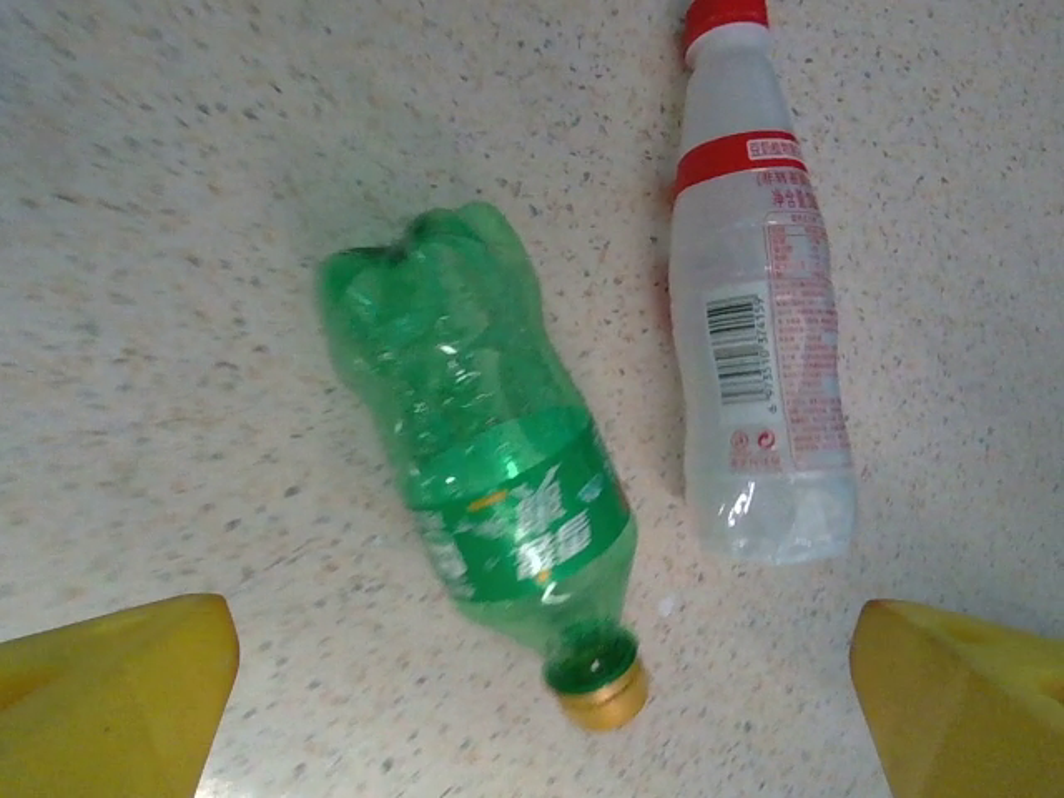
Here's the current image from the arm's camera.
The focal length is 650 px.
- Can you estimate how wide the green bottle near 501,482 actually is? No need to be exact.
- 5 centimetres
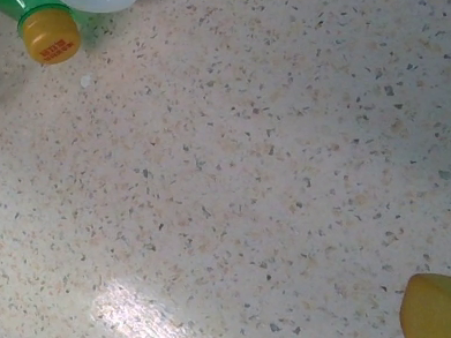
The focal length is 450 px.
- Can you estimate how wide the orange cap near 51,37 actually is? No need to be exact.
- 3 centimetres
